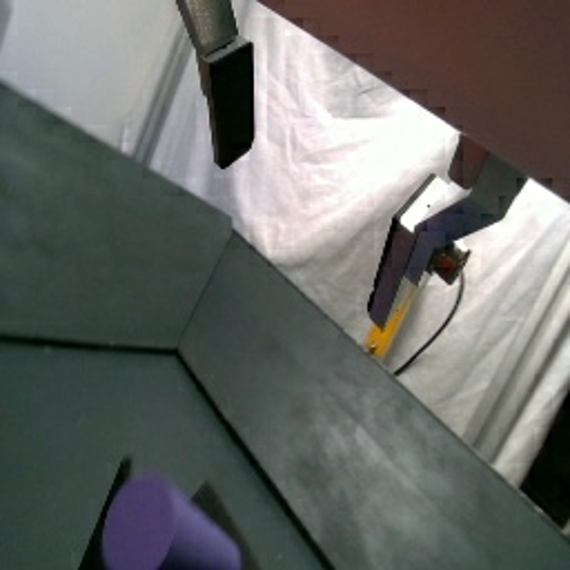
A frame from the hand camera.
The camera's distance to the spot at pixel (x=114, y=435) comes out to 339 mm.
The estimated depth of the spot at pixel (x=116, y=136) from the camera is 992 mm.
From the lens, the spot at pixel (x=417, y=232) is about 144 mm away.
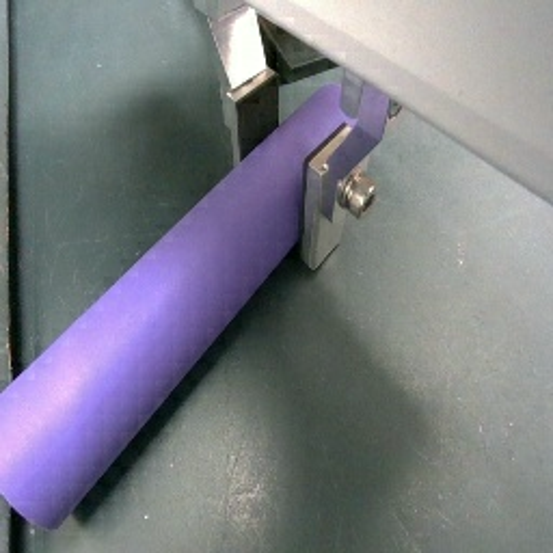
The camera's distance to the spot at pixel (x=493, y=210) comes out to 155 mm.
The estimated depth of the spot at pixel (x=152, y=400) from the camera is 103 mm.
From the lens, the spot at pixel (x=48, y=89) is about 197 mm away.
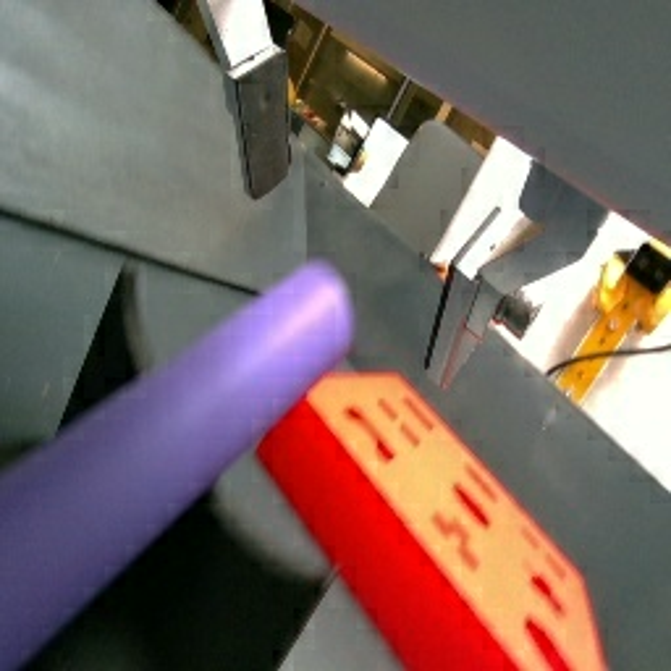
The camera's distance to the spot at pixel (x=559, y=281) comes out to 580 mm.
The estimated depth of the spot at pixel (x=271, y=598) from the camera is 118 mm.
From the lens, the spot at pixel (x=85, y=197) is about 324 mm away.
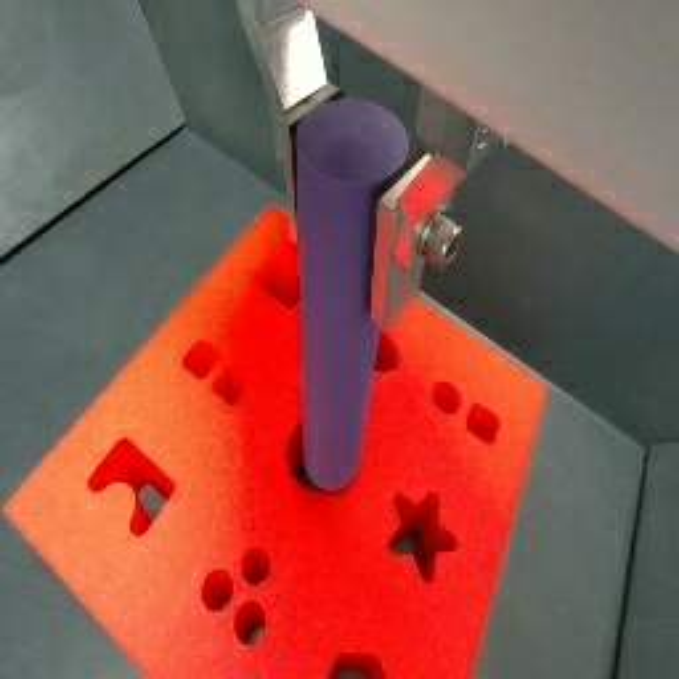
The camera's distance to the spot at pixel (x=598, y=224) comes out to 282 mm.
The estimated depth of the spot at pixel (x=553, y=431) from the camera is 319 mm.
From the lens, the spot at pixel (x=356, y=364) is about 161 mm away.
